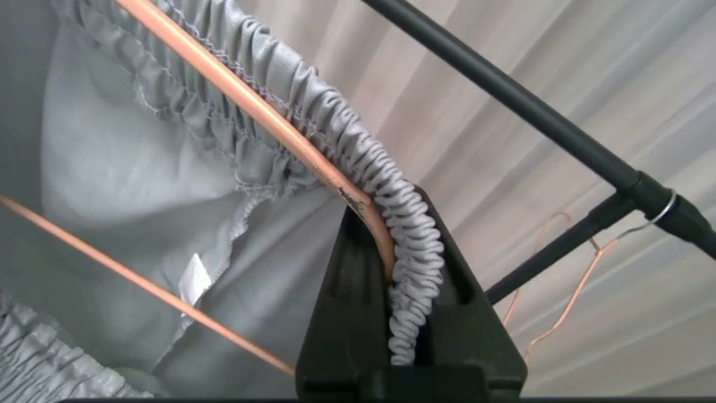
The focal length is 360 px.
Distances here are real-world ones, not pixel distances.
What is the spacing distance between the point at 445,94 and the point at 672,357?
107.7 cm

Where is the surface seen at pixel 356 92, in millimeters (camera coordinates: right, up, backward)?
(7, 339, -1125)

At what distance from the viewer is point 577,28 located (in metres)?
0.853

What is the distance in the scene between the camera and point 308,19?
1.069m

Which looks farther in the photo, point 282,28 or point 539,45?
point 282,28

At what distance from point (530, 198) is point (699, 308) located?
549mm

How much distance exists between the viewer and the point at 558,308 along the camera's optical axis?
1171 mm

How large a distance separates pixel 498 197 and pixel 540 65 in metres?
0.392

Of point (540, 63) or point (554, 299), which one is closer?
point (540, 63)

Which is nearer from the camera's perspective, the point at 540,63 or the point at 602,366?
the point at 540,63

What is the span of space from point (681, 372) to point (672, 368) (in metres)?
0.023

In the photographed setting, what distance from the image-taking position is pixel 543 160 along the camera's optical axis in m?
1.015

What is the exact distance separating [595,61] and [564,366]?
1.056 m

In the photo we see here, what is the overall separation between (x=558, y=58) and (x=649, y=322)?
846 millimetres

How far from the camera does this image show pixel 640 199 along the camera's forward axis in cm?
35.2

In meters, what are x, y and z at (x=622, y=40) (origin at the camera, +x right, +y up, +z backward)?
(0.631, 0.377, -0.835)

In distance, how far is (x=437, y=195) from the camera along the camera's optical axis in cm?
118.8

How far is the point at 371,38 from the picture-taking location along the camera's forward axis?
1.025 metres

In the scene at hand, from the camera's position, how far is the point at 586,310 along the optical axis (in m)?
1.163

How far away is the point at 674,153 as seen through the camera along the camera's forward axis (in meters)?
0.902

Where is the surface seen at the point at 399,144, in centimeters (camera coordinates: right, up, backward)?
(14.6, 18.0, -115.3)
